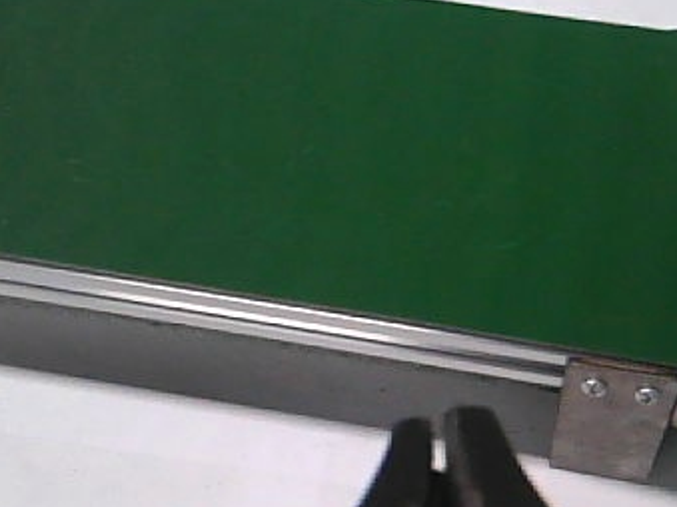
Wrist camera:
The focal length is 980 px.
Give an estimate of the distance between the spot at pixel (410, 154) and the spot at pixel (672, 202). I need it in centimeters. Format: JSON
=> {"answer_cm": 8.9}
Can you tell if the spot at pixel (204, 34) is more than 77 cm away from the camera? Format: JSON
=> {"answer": false}
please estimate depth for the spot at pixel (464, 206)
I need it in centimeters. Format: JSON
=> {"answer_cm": 31.9}
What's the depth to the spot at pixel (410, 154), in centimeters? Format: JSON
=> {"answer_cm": 33.4}
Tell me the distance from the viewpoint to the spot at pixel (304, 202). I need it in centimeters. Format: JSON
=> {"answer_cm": 32.4}
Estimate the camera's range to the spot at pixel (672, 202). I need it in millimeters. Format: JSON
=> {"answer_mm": 314}
